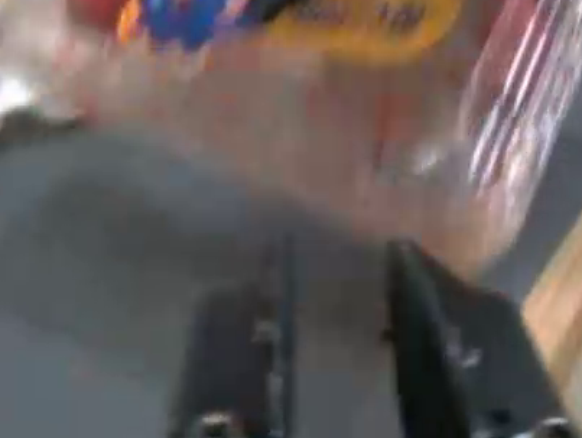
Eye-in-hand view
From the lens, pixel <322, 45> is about nine inches away.
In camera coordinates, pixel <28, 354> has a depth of ten inches.
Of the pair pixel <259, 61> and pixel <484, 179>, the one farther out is pixel <259, 61>.
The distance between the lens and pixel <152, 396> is nine inches.
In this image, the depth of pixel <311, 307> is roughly ten inches.
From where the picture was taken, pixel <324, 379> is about nine inches away.
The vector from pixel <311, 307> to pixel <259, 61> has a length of three inches.
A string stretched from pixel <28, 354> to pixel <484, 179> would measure six inches.
